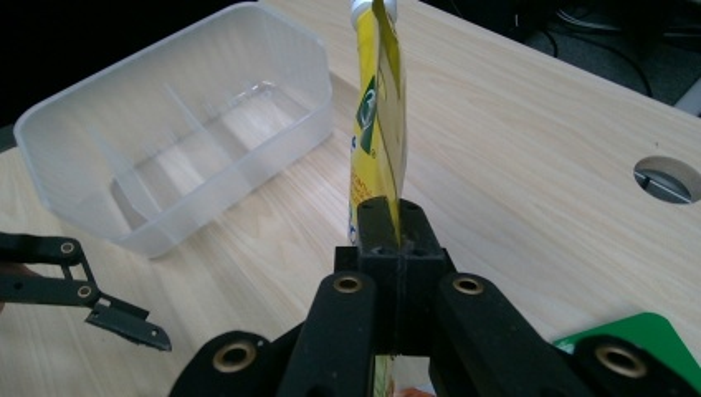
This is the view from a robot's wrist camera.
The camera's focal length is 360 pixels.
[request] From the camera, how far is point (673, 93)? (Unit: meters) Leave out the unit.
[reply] 1.275
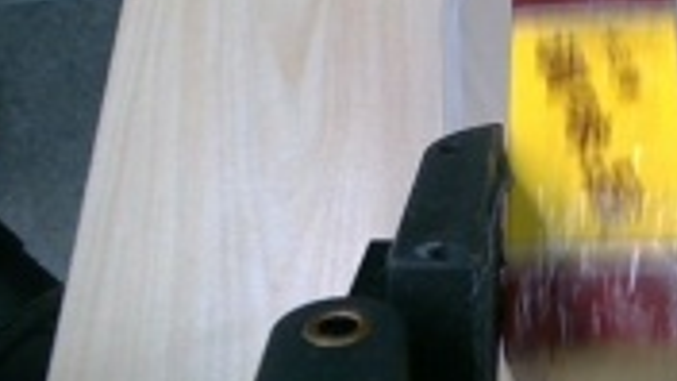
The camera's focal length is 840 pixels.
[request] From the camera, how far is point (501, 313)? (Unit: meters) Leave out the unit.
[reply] 0.084
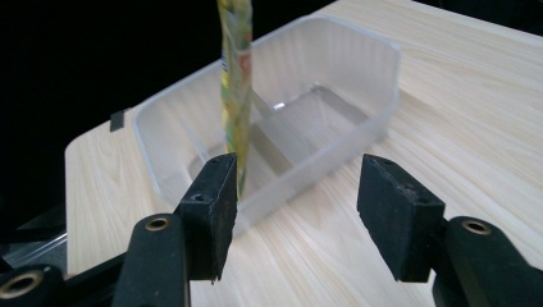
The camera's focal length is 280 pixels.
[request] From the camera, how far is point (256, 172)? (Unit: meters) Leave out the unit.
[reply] 0.313
